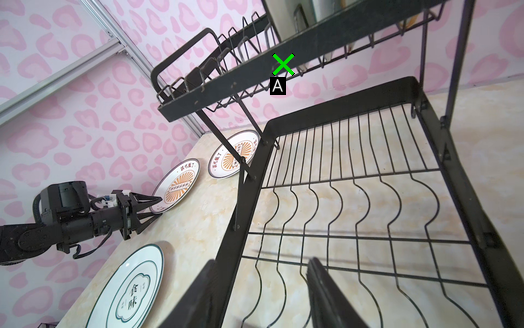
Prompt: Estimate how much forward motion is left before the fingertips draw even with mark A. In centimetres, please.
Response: 8.6

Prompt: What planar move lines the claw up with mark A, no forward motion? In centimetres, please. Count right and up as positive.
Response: [1.8, 8.9]

